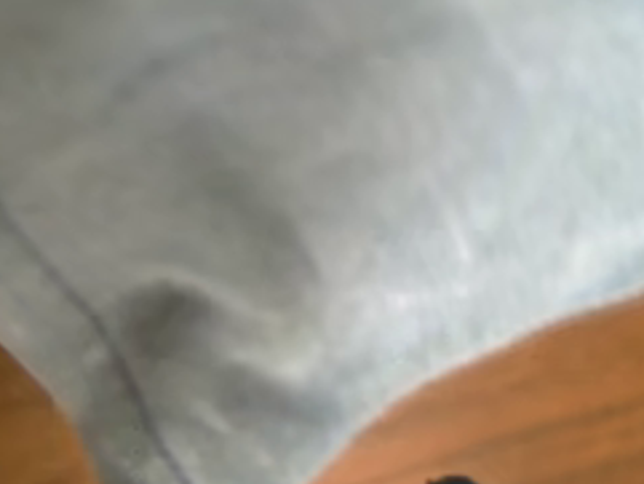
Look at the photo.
the depth at point (338,413), in m?
0.172 m.
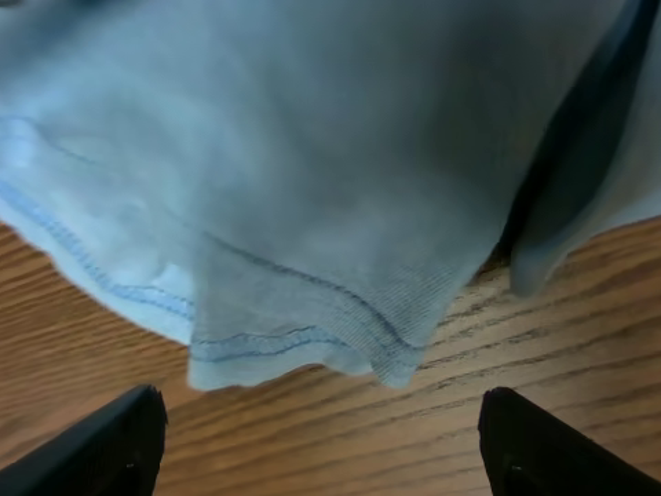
the depth at point (375,259), in m?
0.106 m.
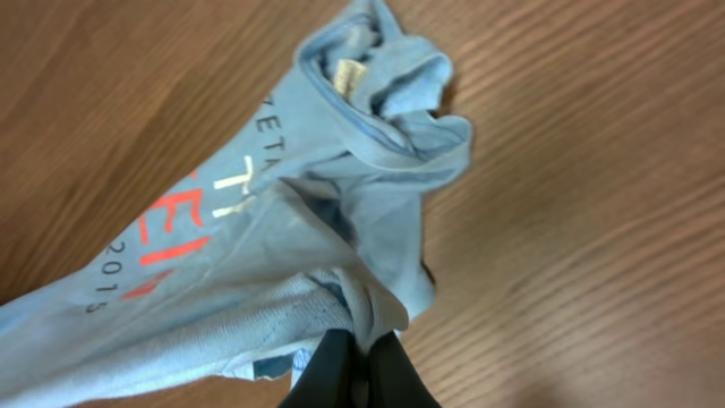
the depth at point (337,127), in m?
0.264 m.
